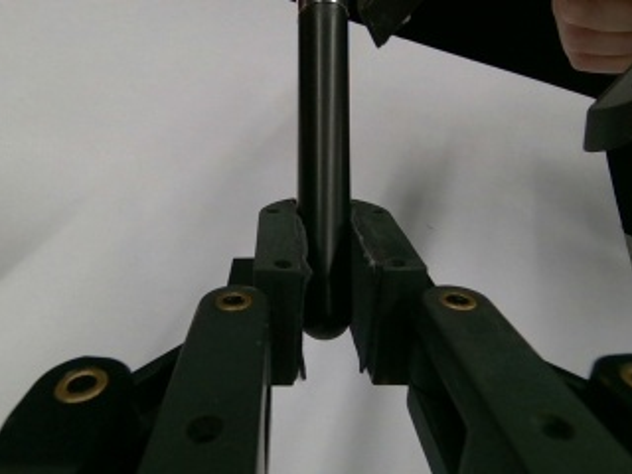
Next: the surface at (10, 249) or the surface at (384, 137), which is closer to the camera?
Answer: the surface at (10, 249)
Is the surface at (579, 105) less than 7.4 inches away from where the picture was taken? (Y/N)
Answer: N
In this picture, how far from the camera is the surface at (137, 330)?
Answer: 6.6 inches
